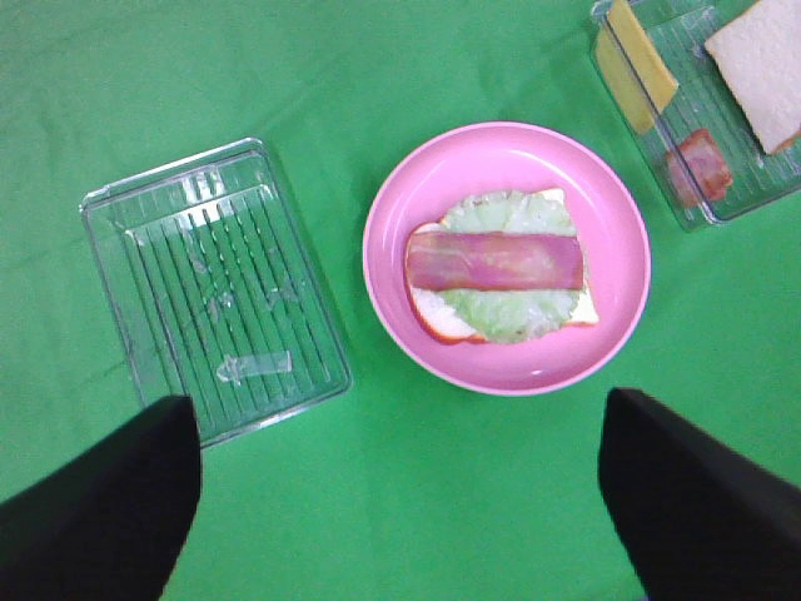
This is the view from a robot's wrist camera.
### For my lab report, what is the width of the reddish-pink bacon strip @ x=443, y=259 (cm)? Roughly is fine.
4 centimetres

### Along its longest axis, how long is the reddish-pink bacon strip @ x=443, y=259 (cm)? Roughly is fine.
13 centimetres

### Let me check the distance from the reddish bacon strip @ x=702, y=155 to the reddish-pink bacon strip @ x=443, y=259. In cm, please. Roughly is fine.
19 centimetres

